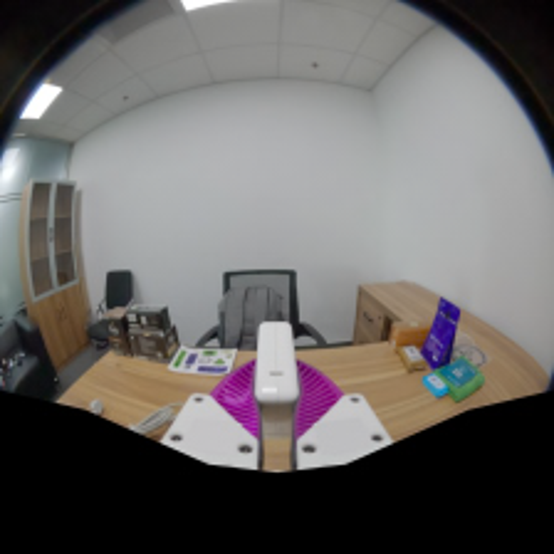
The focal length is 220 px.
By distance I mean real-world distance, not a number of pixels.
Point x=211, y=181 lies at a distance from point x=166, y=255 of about 0.7 m.
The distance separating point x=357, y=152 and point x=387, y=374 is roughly 1.7 m.
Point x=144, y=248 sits 1.6 m from the camera.
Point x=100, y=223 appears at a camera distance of 1.6 m.
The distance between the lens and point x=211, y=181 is 1.6 m.
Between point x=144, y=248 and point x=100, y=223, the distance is 0.7 m.
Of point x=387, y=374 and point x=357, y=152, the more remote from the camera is point x=357, y=152.
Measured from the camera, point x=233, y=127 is 1.5 m away.
